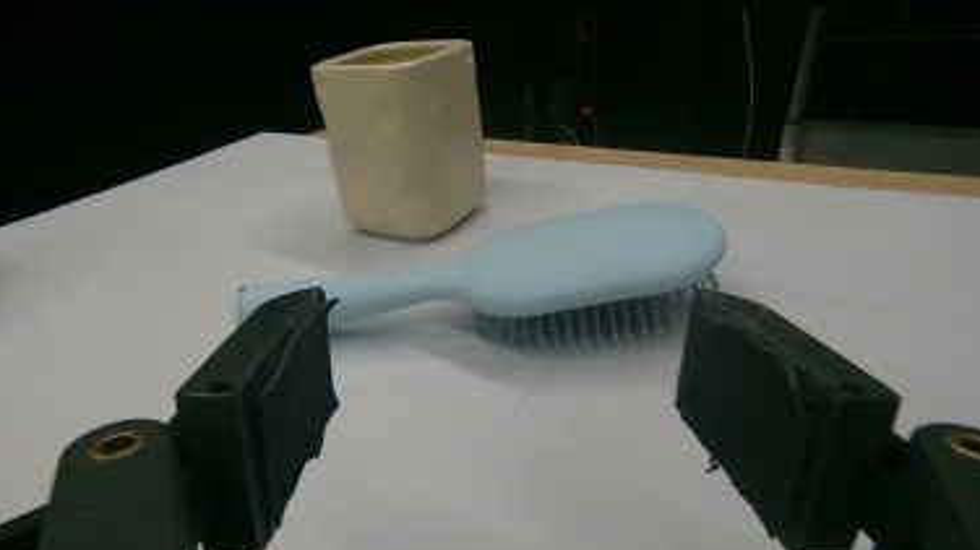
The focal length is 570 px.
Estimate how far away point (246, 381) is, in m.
0.070
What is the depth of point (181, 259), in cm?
38.0
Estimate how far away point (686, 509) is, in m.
0.175
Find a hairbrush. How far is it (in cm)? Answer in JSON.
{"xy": [522, 280], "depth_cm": 23.3}
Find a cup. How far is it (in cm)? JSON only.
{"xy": [400, 139], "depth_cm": 31.9}
